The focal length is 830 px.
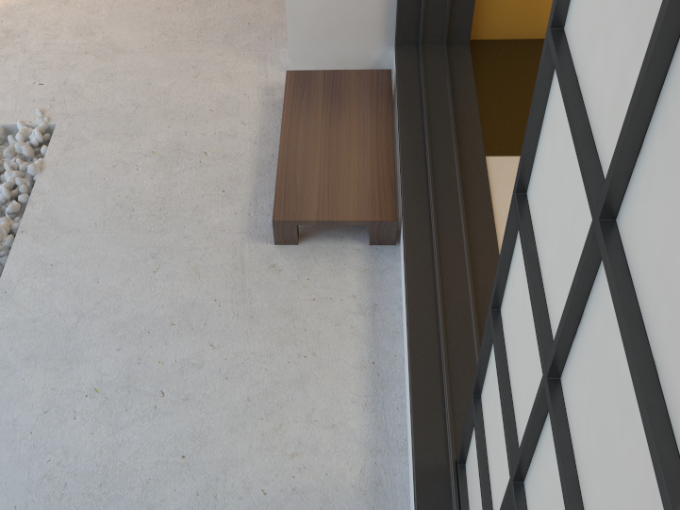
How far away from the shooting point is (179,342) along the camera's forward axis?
2.18 metres

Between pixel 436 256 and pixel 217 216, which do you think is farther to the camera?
pixel 217 216

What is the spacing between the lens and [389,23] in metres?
2.80

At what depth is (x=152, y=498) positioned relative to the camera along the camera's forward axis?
6.16ft

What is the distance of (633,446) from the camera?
719mm

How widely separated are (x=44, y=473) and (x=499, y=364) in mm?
1185

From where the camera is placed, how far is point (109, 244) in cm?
242

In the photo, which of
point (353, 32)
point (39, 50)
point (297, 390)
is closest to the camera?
point (297, 390)

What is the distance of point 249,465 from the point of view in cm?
194

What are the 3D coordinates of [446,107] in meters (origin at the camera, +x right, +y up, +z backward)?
(0.32, 0.45, -2.58)

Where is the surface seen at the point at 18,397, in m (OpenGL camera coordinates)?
(-0.82, -0.36, -2.06)

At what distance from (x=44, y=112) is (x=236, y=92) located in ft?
2.17

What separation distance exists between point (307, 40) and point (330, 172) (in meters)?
0.63

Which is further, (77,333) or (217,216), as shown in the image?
(217,216)

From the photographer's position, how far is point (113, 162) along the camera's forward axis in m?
2.66

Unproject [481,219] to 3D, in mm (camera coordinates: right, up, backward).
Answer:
(380, 96, -2278)

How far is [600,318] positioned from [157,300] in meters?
1.64

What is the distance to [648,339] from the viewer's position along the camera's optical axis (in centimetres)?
69

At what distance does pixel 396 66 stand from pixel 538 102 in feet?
5.70

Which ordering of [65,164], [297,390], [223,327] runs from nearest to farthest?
[297,390] < [223,327] < [65,164]

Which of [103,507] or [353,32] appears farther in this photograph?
[353,32]

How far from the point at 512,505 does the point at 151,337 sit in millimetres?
1238

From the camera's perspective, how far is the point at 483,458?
148 centimetres
